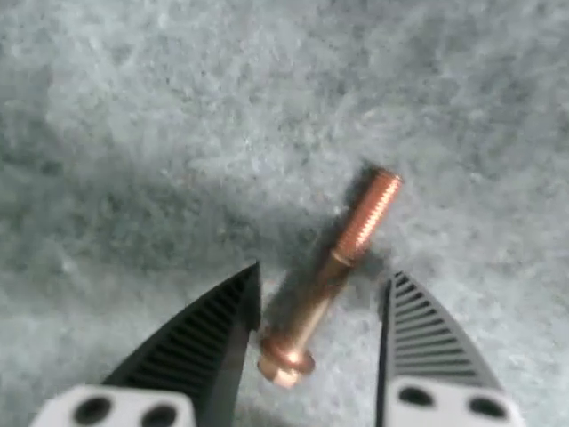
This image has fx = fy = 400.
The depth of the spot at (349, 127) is 119 millimeters.
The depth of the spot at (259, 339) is 144 millimeters.
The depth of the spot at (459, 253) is 129 millimeters.
